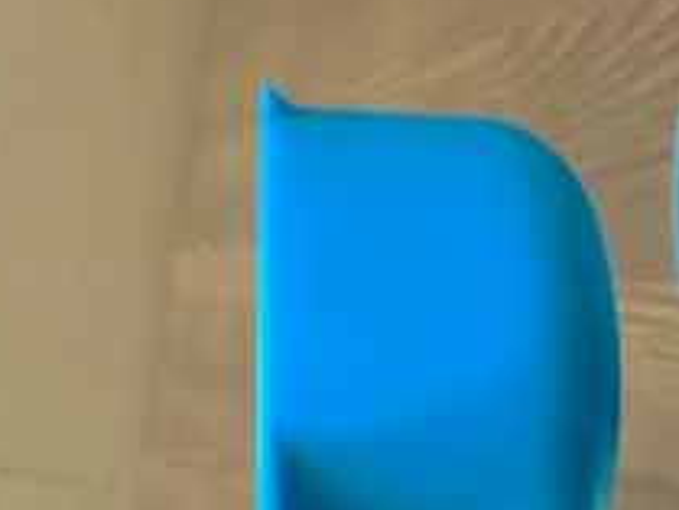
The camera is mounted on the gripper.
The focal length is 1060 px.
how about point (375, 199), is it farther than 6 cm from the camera Yes.
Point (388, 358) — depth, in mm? 115
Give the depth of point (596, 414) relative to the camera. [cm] 12.0
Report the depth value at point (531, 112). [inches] 20.3
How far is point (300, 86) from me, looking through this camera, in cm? 76.4
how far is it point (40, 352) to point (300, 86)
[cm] 32.7
